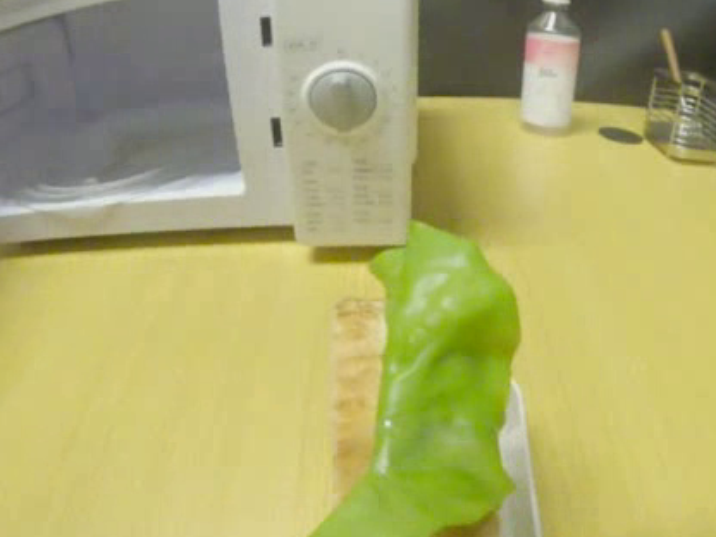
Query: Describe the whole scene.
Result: A bright green leaf that looks like lettuce is at the front, over what looks like a piece of bread and a white tray or board on a pale yellow wooden table. Behind it on the left is a white microwave with its door open and a grey dial on its panel. At the back right are a bottle with a pink and white label, a small dark disc and a small metal wire basket.
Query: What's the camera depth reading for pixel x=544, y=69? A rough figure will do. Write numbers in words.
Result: Fifty-three centimetres
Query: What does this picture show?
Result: It shows a green leaf that looks like lettuce on a pale wooden table, in front of an open white microwave.
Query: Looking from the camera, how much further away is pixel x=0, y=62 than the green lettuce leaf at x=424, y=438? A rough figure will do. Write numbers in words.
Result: Twenty-three centimetres
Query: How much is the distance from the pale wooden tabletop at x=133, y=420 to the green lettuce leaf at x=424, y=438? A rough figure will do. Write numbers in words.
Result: Twenty-four centimetres
